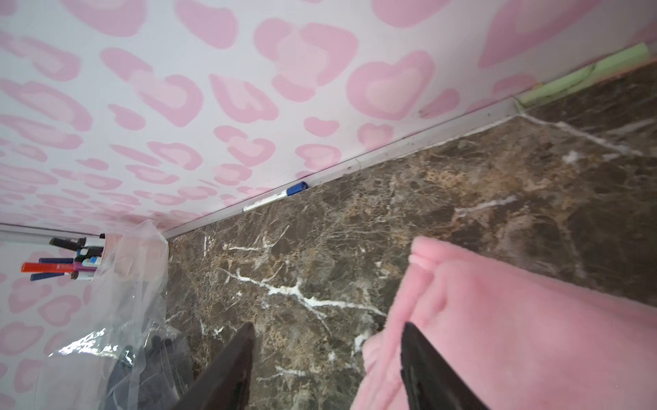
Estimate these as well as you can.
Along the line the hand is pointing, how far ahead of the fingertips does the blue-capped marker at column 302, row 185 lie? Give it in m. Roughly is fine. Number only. 0.24
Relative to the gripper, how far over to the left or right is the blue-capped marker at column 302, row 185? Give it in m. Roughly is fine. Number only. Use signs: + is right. -0.04
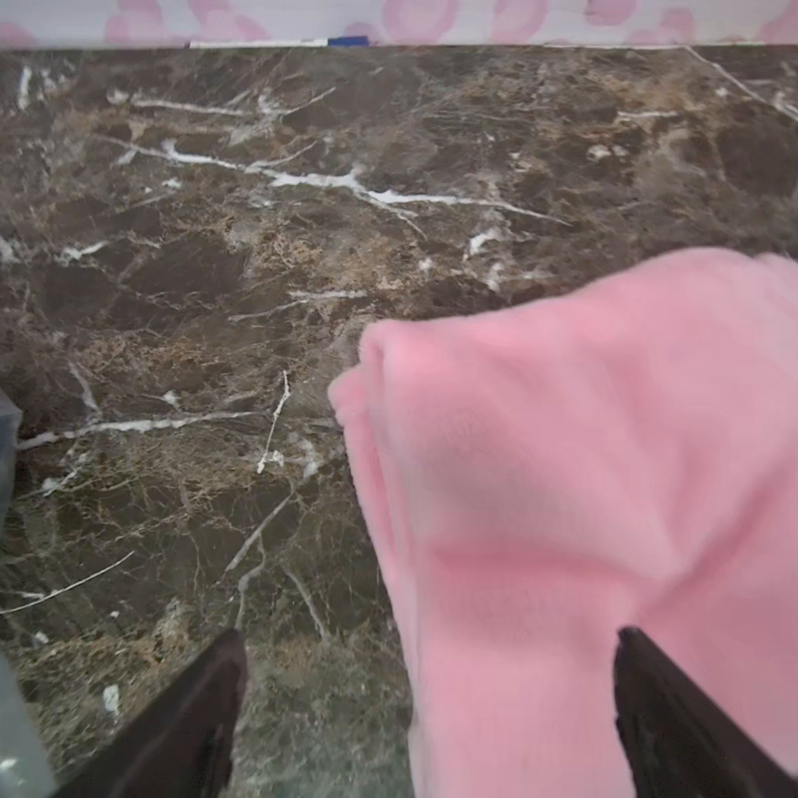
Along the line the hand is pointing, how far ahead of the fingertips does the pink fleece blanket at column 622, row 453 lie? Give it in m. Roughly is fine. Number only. 0.09
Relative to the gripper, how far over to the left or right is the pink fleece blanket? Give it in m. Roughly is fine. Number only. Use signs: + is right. 0.08
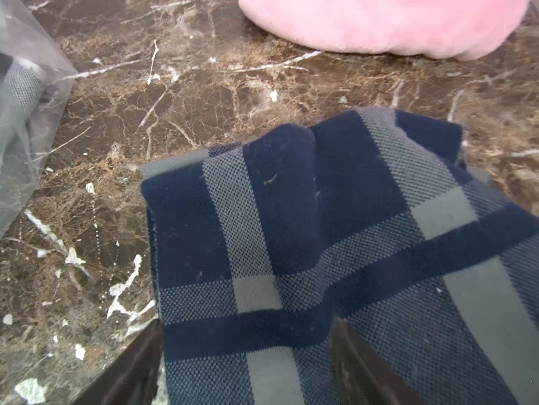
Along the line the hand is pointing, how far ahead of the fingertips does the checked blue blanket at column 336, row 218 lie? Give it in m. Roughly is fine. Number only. 0.08
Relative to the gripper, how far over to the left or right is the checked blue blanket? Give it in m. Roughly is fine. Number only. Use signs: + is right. 0.06
